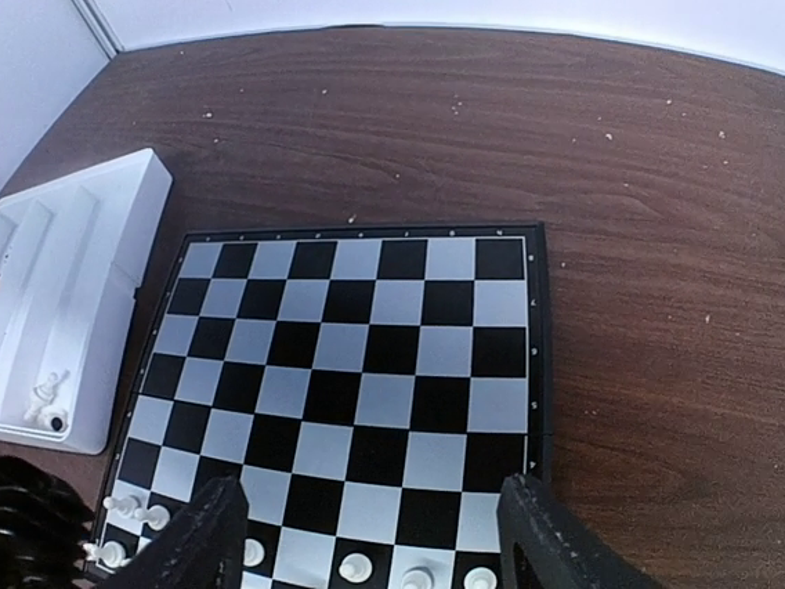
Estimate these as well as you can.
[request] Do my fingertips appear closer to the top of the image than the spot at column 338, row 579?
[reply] Yes.
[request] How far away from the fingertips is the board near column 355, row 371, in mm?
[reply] 179 mm.
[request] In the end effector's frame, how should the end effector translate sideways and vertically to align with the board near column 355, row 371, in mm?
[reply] Left 8 mm and down 85 mm.
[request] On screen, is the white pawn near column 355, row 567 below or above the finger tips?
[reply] Below.
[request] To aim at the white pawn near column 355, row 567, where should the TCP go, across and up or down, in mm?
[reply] Left 6 mm and down 140 mm.
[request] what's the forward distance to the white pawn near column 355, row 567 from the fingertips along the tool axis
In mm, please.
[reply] 59 mm.
